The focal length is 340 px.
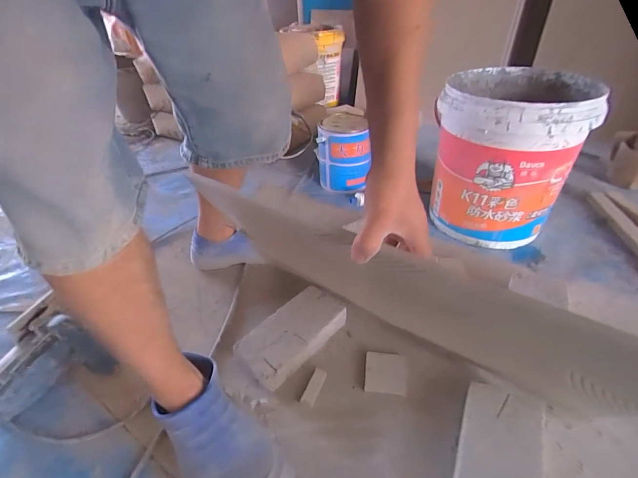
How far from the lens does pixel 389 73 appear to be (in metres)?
0.344

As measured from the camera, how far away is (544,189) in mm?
700

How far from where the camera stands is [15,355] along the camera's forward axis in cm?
52.7

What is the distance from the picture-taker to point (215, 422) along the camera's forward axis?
0.444m

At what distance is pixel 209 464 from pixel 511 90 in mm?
950

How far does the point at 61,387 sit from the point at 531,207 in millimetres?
951

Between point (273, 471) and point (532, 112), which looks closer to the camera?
point (273, 471)

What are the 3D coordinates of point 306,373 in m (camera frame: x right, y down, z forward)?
(-0.022, 0.226, 0.581)

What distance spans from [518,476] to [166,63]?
2.091 ft

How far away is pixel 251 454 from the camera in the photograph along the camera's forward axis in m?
0.428

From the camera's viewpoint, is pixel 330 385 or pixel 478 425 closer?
pixel 478 425

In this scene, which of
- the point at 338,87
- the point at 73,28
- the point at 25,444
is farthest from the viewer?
the point at 338,87

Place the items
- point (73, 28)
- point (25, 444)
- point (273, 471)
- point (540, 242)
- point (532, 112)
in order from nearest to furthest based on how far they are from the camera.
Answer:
1. point (73, 28)
2. point (273, 471)
3. point (25, 444)
4. point (532, 112)
5. point (540, 242)

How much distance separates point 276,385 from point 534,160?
24.71 inches

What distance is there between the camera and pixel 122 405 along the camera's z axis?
55.2 cm

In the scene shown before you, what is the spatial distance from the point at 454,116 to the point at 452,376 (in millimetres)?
494

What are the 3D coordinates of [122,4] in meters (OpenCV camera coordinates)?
(-0.207, -0.247, 0.363)

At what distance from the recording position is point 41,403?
563 mm

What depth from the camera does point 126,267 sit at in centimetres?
36.3

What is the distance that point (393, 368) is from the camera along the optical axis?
57.5cm

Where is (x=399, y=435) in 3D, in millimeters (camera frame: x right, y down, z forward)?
(114, 279, 491)

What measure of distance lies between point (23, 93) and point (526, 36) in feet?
4.630

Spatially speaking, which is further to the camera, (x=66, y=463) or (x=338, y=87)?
(x=338, y=87)
